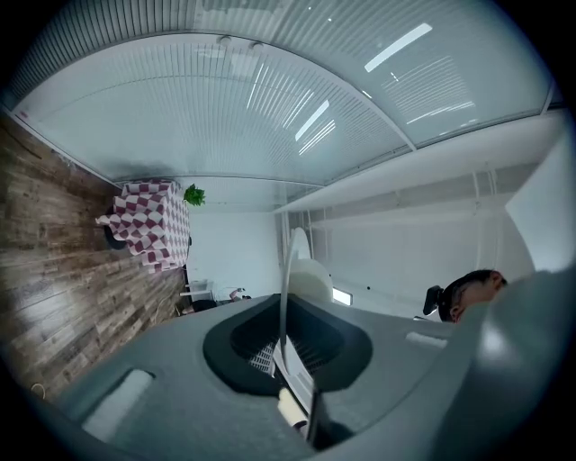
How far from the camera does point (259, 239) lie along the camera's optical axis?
11.736ft

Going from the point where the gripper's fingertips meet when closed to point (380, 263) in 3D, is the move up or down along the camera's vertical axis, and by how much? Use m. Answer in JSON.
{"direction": "down", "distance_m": 0.514}

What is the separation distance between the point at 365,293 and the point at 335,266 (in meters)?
0.896

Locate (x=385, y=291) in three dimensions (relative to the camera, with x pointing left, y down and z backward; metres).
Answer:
(-1.653, 1.021, -1.842)

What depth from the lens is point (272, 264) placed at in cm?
374.1

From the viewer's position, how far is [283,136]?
704 mm

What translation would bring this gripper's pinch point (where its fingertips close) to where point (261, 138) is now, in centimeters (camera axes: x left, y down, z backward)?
(15.4, -59.7, -59.5)

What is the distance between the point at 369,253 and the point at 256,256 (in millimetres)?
2659

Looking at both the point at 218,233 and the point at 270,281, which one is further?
the point at 270,281

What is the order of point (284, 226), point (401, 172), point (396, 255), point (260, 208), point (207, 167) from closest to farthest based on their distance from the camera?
point (207, 167) → point (401, 172) → point (396, 255) → point (260, 208) → point (284, 226)

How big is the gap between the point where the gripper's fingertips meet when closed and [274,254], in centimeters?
372.9

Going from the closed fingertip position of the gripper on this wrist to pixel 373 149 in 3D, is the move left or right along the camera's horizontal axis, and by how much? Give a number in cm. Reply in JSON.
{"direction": "right", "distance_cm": 65.1}

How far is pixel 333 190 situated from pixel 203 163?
158.7cm

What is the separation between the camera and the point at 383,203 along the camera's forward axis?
201.4cm

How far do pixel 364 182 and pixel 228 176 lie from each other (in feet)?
5.001

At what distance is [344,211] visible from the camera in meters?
2.767

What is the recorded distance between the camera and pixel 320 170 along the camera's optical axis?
1225mm

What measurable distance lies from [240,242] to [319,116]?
3.216 m

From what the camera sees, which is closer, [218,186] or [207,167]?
[207,167]

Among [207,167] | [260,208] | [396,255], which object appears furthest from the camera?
[260,208]

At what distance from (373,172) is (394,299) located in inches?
77.11

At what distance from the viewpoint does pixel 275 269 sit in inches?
148.98

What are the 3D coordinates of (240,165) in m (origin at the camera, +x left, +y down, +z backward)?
(0.369, -0.528, -1.008)

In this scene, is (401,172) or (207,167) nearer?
(207,167)

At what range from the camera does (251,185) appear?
1519 millimetres

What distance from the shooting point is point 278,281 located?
3.816m

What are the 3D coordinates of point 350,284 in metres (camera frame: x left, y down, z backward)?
(-1.314, 1.107, -2.508)
